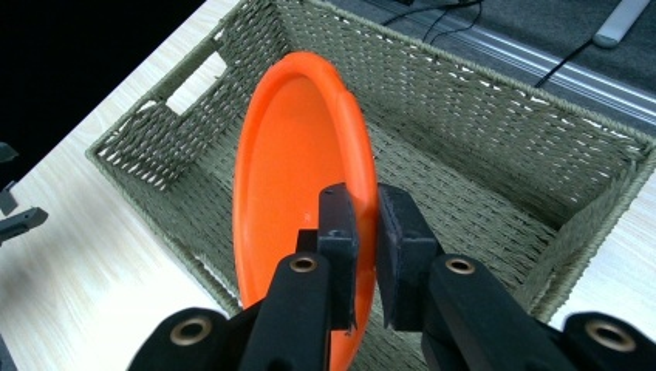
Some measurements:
From where the picture was taken, point (432,175) is about 0.36 metres away.
The distance between the lens and point (407,283) is 0.08 metres.
The scene depth at point (596,93) is 1.06 metres.
In this image, the depth of point (362,138) is roughly 0.10 metres.
The camera is separated from point (212,187) by 0.41 metres.
The 3D distance between point (212,187) and point (432,175) comes to 0.26 metres.
